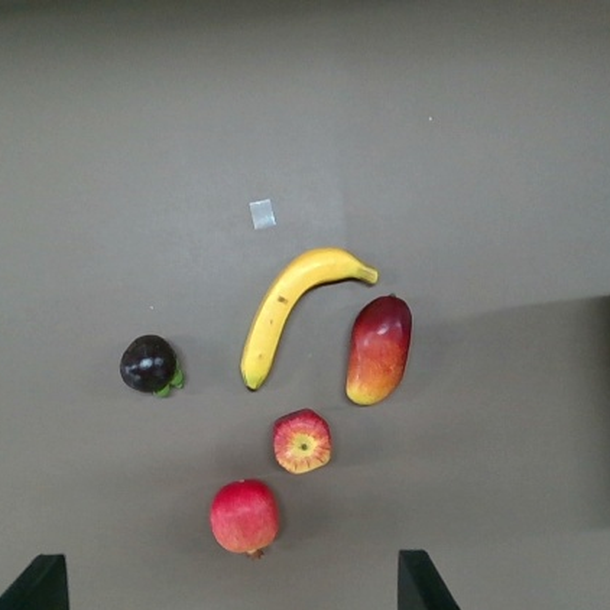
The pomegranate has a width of 0.07 meters.
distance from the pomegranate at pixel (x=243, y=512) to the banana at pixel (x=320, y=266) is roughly 0.28 meters
